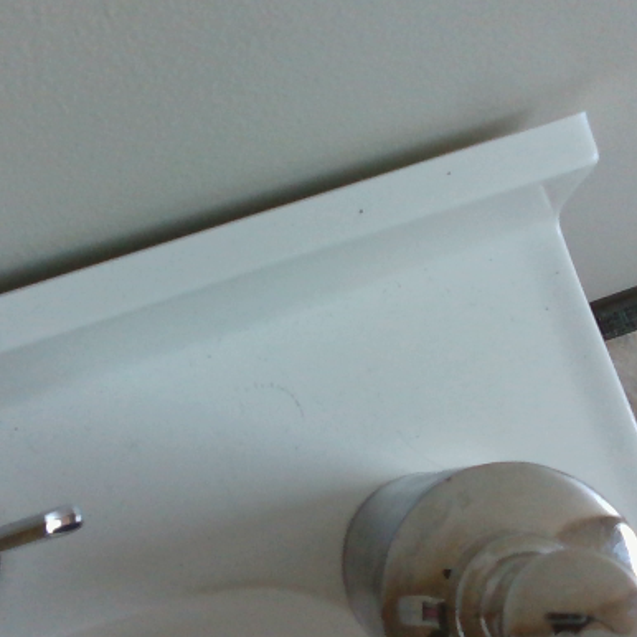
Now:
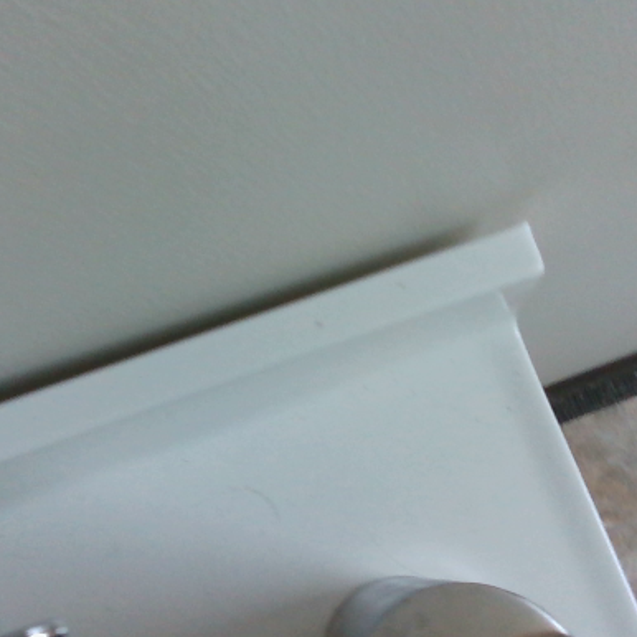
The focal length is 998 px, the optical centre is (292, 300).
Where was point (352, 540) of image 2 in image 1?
[376, 438]
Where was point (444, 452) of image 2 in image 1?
[473, 350]
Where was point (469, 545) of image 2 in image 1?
[497, 444]
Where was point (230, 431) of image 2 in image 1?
[250, 325]
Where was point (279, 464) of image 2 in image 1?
[301, 359]
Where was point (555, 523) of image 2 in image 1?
[587, 423]
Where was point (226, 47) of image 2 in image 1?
out of view
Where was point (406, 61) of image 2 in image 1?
out of view
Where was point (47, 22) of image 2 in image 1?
out of view
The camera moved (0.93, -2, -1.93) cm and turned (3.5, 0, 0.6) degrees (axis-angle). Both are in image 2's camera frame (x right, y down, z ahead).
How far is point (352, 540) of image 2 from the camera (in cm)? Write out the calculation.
Same point in image 1: (376, 438)
Lens distortion: small
With the camera's turn undone = (376, 438) rotated by (-3.5, 0, -0.6) degrees = (379, 500)
Shift in y = 500 - 540 = -40 px
Pixels from centre = 500 - 300 = 200 px
Depth = (focal length * move down - pixels from centre * move ahead) / shift = (998 * (-2) - 200 * (-1.93)) / (-40) = (-1996 - (-386)) / (-40) = -1610 / (-40) = 40.2 cm
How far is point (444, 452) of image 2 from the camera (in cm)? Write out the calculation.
Same point in image 1: (473, 350)
Lens distortion: small
With the camera's turn undone = (473, 350) rotated by (-3.5, 0, -0.6) degrees = (475, 409)
Shift in y = 409 - 452 = -43 px
Pixels from centre = 409 - 300 = 109 px
Depth = (focal length * move down - pixels from centre * move ahead) / shift = (998 * (-2) - 109 * (-1.93)) / (-43) = (-1996 - (-210.37)) / (-43) = -1785.63 / (-43) = 41.5 cm
